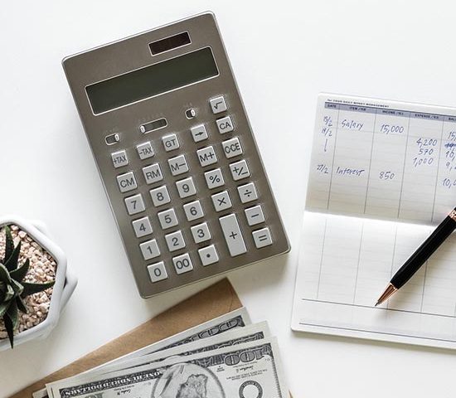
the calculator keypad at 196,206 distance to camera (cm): 64.5
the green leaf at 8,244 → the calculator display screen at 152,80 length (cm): 14.6
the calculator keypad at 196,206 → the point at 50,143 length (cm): 11.2
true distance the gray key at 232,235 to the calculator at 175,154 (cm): 6.7
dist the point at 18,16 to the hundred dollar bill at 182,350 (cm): 25.8
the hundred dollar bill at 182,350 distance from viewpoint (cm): 66.6
